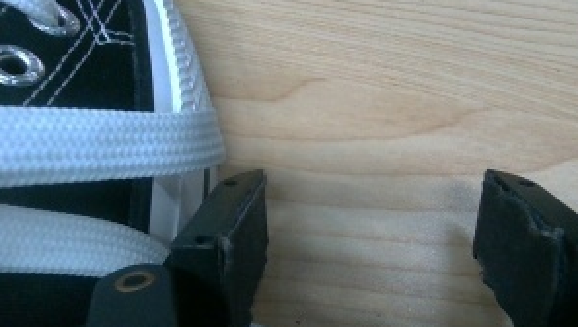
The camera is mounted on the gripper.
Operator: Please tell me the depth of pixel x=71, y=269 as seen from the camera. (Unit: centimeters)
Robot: Looks like 7.2 centimeters.
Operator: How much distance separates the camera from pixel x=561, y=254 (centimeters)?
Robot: 6.3 centimeters or so.
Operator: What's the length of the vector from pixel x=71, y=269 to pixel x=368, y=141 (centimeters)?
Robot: Looks like 8.5 centimeters.
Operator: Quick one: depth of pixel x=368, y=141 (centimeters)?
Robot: It's roughly 12.7 centimeters from the lens.
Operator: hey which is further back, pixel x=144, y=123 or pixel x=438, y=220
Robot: The farther one is pixel x=438, y=220.
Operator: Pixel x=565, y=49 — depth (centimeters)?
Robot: Roughly 13.8 centimeters.
